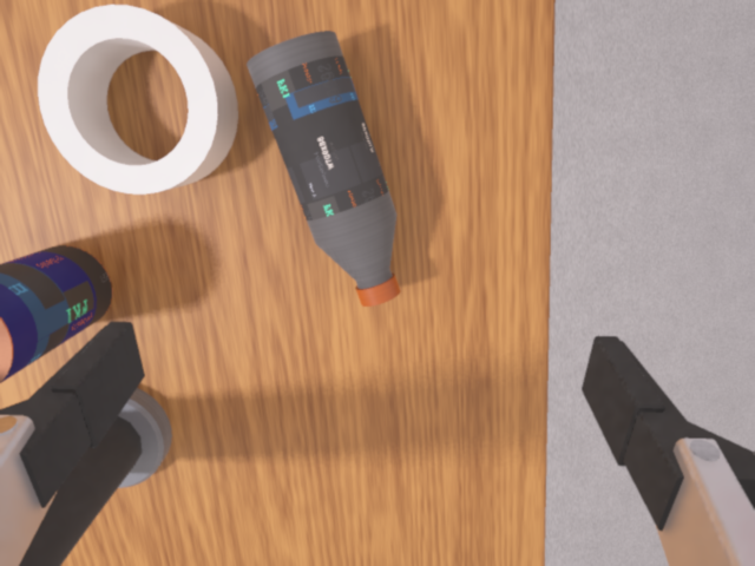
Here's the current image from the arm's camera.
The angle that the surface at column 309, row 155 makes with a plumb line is 73°.
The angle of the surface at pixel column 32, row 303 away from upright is 0°.
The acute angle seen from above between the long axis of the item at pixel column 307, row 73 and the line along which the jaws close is 70°.
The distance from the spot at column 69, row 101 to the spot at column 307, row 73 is 15.4 cm.
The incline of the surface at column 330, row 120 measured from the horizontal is 22°.
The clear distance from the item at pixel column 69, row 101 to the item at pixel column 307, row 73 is 2.1 cm.
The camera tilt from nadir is 16°.
